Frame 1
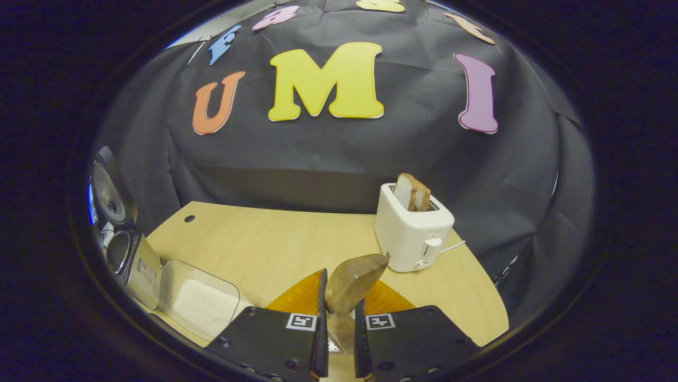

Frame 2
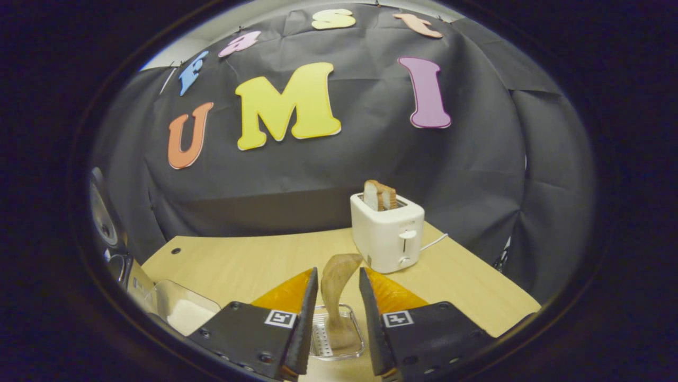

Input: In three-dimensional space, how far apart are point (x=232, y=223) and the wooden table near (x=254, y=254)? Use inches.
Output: 9
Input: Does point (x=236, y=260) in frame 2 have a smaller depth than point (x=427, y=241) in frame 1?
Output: no
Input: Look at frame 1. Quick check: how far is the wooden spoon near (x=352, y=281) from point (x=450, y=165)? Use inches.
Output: 21
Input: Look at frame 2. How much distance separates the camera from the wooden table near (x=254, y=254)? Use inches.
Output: 18
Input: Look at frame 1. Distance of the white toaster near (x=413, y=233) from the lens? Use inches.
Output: 12
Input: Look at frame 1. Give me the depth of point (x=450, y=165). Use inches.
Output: 17
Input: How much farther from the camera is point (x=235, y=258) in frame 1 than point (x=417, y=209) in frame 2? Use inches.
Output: 2
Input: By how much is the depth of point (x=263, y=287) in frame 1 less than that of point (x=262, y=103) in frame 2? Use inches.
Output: 6
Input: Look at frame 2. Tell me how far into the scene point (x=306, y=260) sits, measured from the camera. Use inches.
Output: 17
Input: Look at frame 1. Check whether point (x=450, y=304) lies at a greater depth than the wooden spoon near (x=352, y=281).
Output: yes
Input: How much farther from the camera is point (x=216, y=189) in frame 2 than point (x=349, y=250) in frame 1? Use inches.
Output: 5
